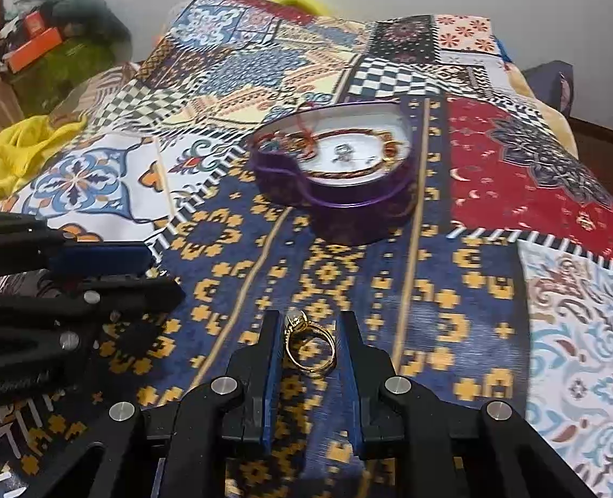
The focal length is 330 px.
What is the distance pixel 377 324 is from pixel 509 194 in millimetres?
116

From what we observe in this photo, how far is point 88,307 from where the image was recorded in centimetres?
10.4

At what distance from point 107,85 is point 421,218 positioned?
3.743ft

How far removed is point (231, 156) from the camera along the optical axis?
24.3cm

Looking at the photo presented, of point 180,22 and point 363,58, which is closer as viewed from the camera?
point 363,58

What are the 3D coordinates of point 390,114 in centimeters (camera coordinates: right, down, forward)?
(5.4, -8.6, 19.6)

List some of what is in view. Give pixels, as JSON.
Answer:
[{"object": "gold ring", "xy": [310, 349]}]

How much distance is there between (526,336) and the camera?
10.5cm

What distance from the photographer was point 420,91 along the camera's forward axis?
26.4 cm

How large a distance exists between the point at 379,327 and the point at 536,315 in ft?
0.217

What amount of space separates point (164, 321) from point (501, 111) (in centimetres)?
31.8

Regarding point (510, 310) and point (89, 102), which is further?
point (89, 102)

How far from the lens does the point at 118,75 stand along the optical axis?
34.51 inches

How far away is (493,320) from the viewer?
11.4 cm

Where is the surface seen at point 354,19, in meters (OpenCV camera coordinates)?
(0.207, -0.971, 1.152)

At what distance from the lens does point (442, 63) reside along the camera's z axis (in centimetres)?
51.7

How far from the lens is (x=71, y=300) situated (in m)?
0.103

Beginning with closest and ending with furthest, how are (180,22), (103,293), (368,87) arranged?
(103,293), (368,87), (180,22)
